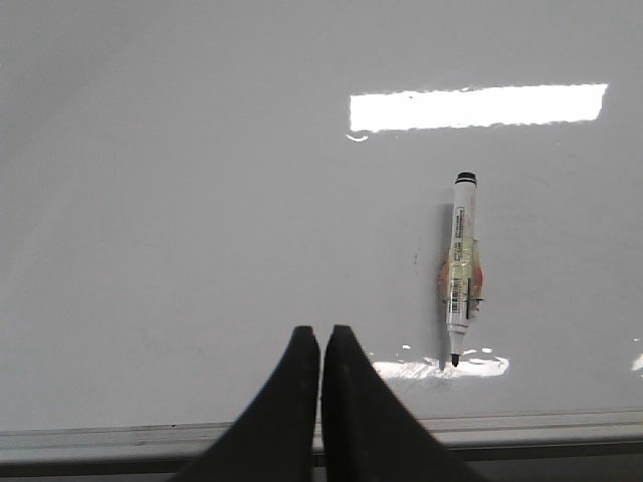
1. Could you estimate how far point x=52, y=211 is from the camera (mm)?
372 mm or so.
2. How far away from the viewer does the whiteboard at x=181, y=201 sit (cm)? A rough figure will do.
Maybe 38 cm.
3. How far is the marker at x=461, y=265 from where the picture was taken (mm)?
I'd say 342 mm.
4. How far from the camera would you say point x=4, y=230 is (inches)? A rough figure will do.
Its depth is about 14 in.
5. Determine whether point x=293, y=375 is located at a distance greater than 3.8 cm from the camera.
yes
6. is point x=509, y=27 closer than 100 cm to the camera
yes
